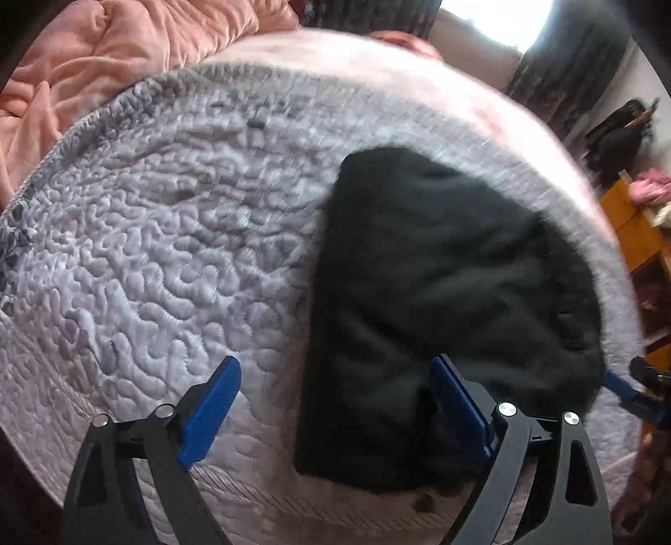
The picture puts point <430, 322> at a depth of 5 inches.
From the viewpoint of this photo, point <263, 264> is 8 inches away.
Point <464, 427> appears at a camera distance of 3 inches.
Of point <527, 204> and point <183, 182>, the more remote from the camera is point <527, 204>.
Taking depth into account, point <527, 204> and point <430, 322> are 14 inches apart.
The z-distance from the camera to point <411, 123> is 14 inches.
